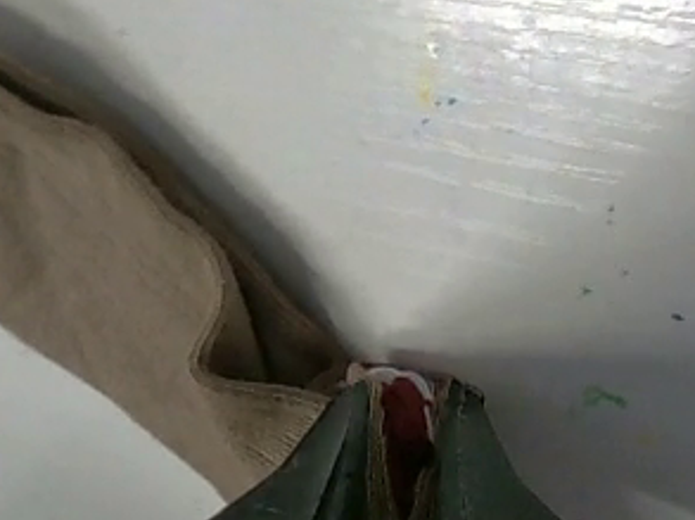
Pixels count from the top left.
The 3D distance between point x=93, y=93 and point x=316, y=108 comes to 53 millimeters.
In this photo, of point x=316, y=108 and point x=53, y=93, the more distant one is point x=53, y=93.
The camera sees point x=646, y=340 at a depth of 122 millimeters.
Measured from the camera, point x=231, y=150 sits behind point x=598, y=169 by 43 millimeters.
